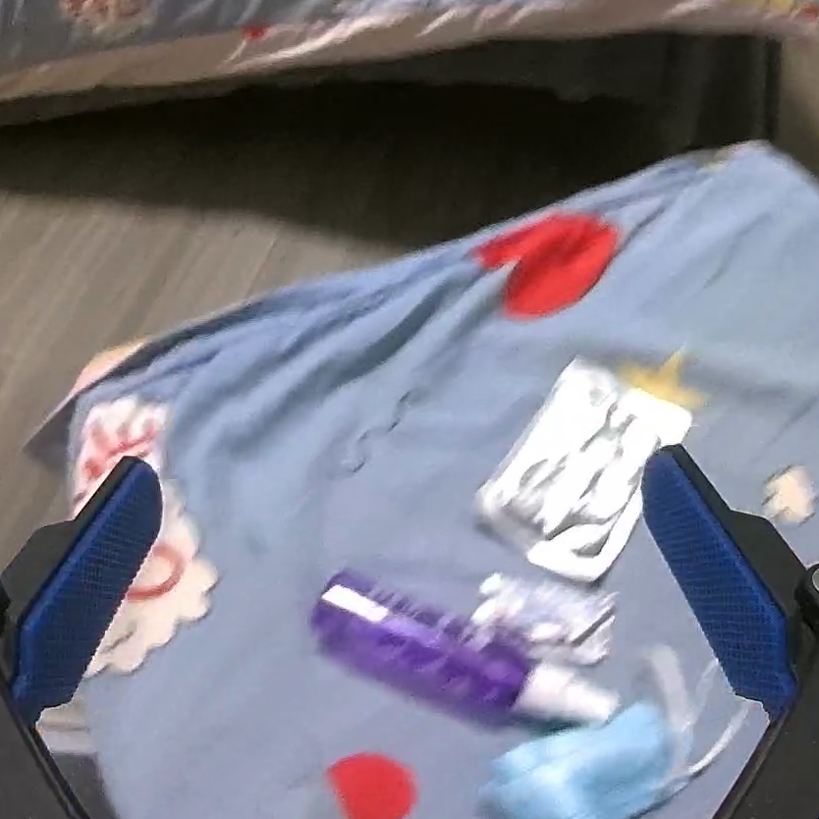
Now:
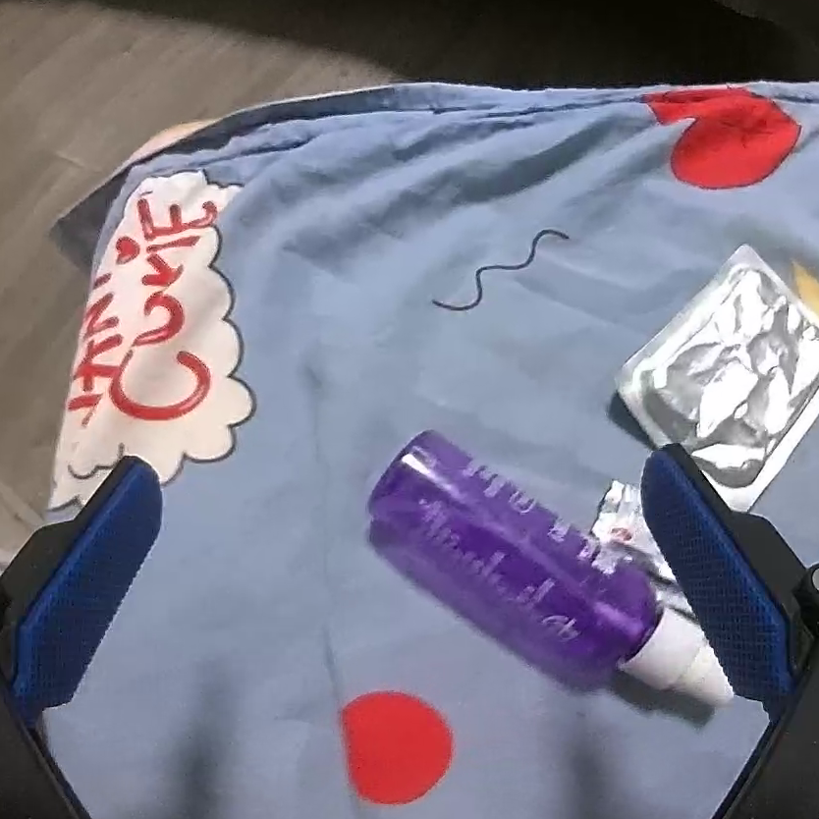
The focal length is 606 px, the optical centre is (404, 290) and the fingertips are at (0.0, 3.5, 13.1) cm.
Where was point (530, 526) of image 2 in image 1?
[425, 622]
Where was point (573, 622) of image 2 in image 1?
[471, 684]
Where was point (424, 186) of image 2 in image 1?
[306, 379]
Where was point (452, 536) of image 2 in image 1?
[372, 640]
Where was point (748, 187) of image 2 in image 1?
[574, 304]
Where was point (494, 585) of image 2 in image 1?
[410, 668]
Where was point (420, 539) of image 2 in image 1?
[351, 646]
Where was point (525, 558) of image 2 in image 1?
[424, 646]
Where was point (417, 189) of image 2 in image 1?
[301, 383]
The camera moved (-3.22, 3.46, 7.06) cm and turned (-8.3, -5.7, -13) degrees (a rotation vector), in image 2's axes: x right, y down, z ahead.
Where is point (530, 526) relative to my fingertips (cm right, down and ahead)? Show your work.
Match in image 1: (425, 622)
Lens distortion: too large to triangulate
Estimated depth ≈ 15.2 cm
Right of the camera ≈ 3.4 cm
Down from the camera ≈ 6.4 cm
From the fingertips = (right, down, depth) - fingertips = (3.4, 6.4, 15.2) - (0.0, 3.5, 13.1) = (3.4, 2.9, 2.1) cm
Between the fingers? no
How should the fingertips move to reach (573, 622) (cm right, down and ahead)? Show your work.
Match in image 1: (471, 684)
Lens distortion: too large to triangulate
Estimated depth ≈ 14.0 cm
Right of the camera ≈ 4.5 cm
Down from the camera ≈ 8.9 cm
From the fingertips = (right, down, depth) - fingertips = (4.5, 8.9, 14.0) - (0.0, 3.5, 13.1) = (4.5, 5.4, 0.9) cm
Between the fingers? no
